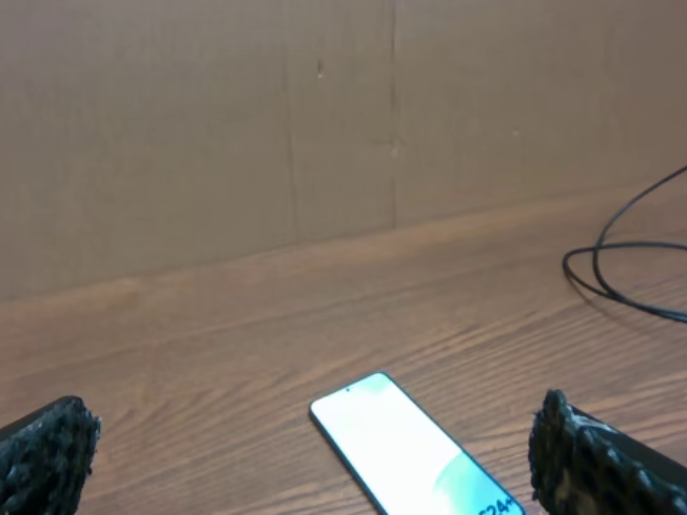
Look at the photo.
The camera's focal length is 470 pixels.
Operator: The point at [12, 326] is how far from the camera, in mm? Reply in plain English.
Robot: The point at [12, 326] is at a depth of 515 millimetres.
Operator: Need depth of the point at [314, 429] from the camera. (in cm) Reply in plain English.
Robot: Along the camera's viewing axis, the point at [314, 429] is 36.9 centimetres out.
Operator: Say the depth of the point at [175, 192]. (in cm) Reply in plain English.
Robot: Along the camera's viewing axis, the point at [175, 192] is 57.6 centimetres out.
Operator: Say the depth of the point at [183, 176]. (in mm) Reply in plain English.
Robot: The point at [183, 176] lies at roughly 572 millimetres from the camera.
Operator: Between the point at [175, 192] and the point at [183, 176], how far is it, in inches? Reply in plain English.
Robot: The segment joining the point at [183, 176] and the point at [175, 192] has a length of 0.9 inches.
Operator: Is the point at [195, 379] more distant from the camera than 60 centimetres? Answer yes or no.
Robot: no
